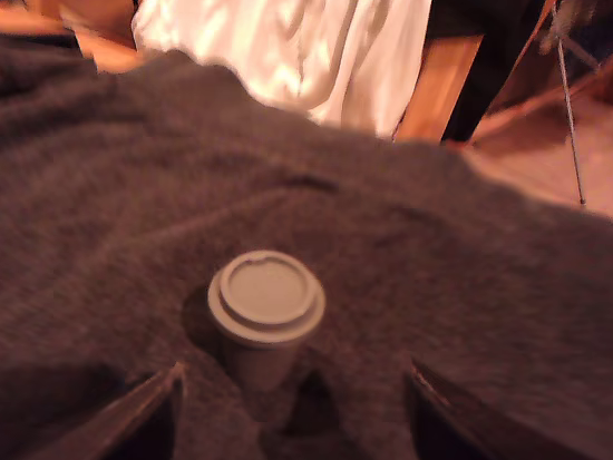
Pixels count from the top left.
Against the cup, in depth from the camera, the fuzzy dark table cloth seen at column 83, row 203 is farther.
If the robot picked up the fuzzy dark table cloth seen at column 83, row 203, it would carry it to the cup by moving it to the right in the frame.
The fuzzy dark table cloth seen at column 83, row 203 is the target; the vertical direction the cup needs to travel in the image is up.
